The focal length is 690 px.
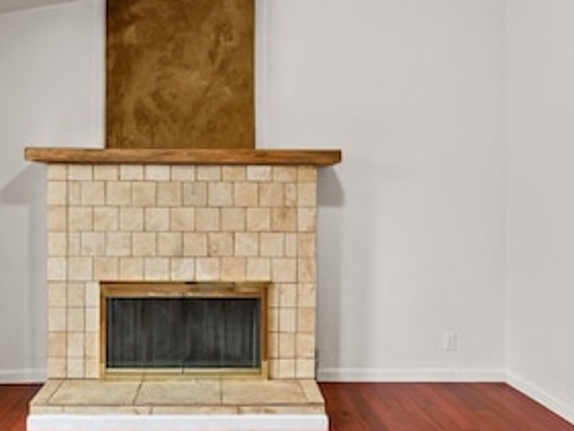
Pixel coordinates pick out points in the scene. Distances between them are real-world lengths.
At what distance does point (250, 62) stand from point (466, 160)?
1.60m

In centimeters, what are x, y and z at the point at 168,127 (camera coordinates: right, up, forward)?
(-77, 57, 439)

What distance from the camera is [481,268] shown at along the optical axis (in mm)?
4704

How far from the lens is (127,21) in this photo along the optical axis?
4.39 meters

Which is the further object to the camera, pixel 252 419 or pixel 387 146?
pixel 387 146

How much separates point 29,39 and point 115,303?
1850 millimetres

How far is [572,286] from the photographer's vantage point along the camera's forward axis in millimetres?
3902

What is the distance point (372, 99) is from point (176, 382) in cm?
224

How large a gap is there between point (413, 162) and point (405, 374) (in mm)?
1431

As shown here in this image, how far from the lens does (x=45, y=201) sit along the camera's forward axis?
442cm

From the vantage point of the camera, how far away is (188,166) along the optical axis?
4.20m

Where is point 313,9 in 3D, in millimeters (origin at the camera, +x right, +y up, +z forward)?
(174, 1398, 4605)

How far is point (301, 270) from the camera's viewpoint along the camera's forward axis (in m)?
4.28

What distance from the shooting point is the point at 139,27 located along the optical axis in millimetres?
4385

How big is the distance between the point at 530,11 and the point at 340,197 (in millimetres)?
1664

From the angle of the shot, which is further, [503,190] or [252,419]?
[503,190]

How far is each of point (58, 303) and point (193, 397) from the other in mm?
1025

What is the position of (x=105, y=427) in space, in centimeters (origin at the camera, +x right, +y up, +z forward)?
(-98, -114, 368)

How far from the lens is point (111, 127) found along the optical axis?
14.5 feet

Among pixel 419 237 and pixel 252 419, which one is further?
pixel 419 237

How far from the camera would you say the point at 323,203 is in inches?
182
